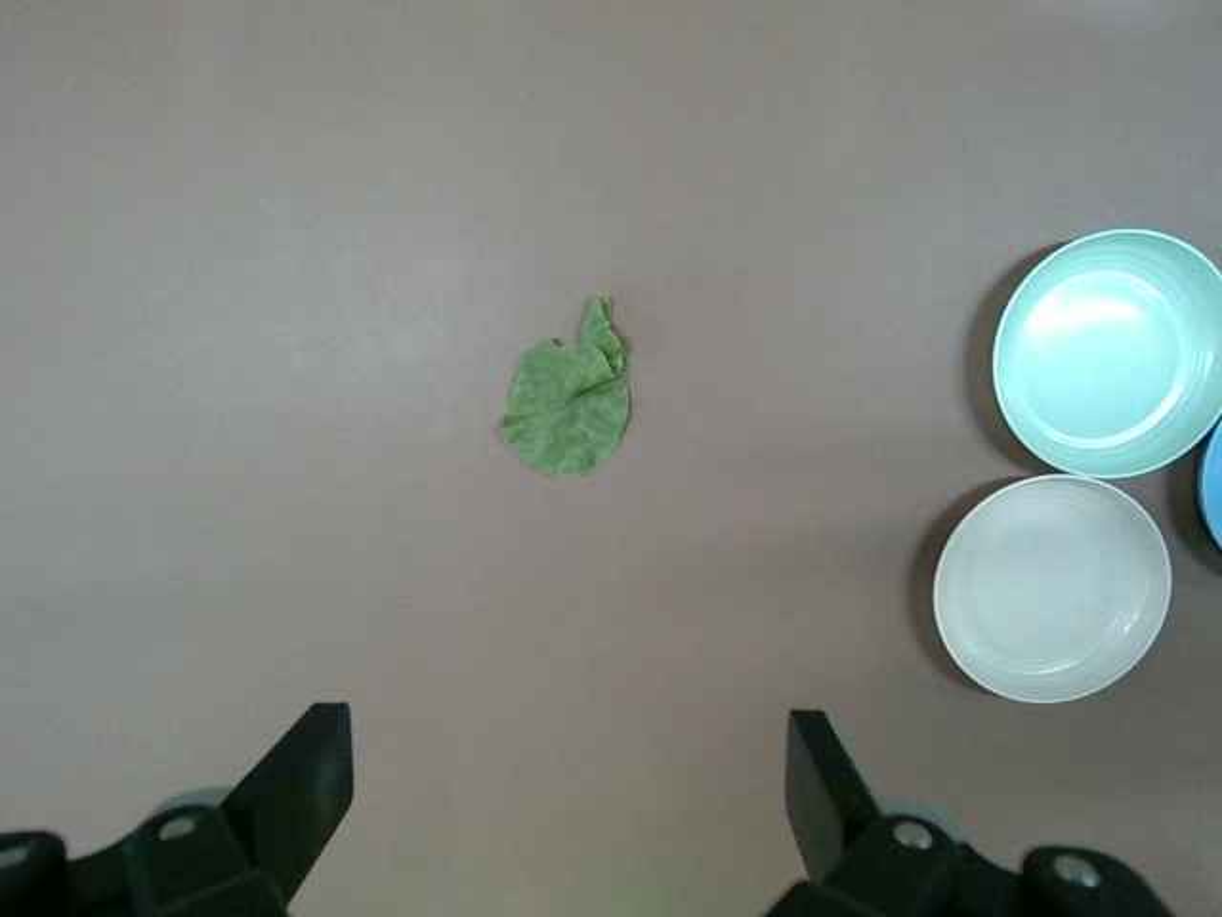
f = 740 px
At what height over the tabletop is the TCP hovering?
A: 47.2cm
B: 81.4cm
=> A
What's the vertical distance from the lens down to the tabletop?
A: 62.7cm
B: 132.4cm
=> A
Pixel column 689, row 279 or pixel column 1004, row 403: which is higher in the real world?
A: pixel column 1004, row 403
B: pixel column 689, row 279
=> A
